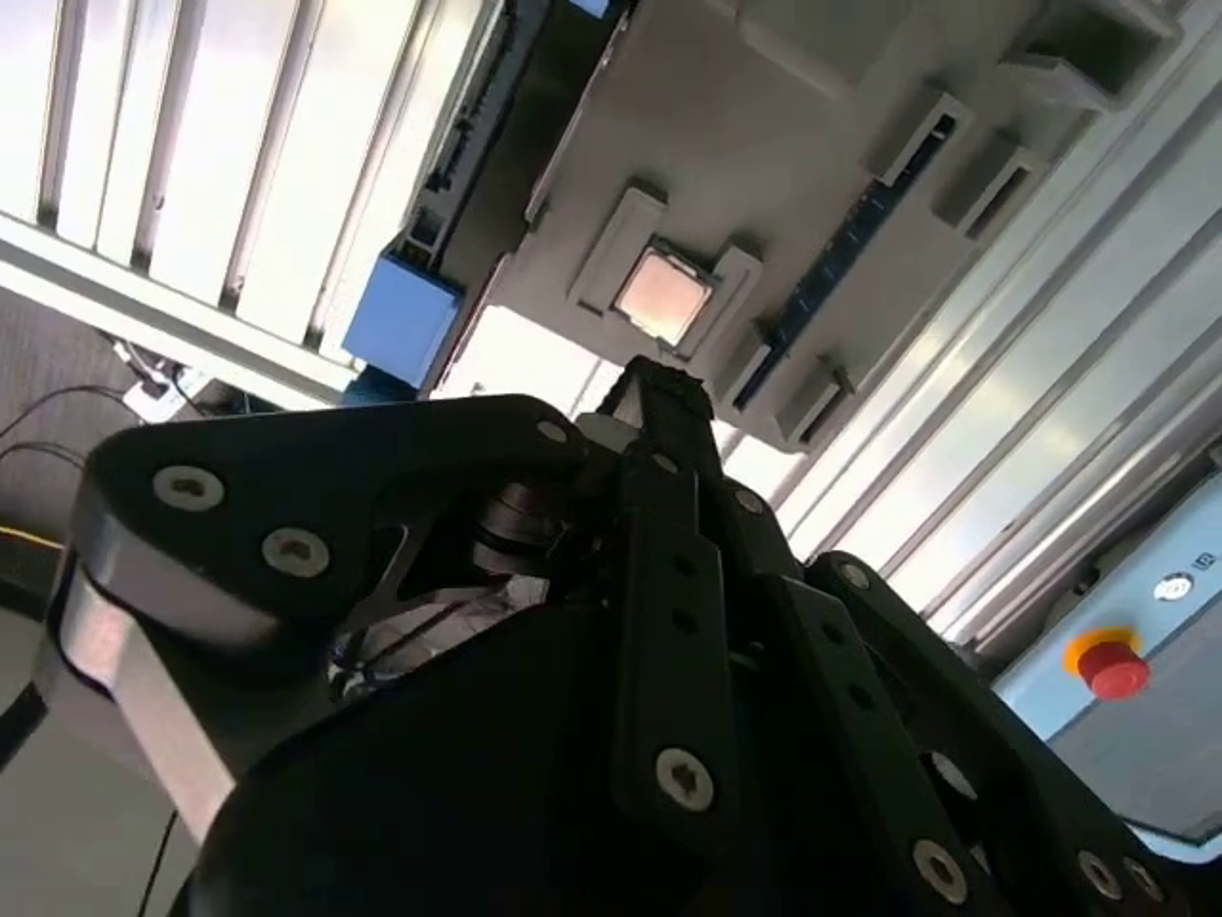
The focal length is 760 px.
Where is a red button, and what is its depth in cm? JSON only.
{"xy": [1114, 669], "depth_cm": 37.2}
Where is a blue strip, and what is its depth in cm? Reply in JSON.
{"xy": [875, 205], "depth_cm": 29.1}
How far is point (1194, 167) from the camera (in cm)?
30.2
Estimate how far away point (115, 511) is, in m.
0.07
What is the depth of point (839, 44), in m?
0.16
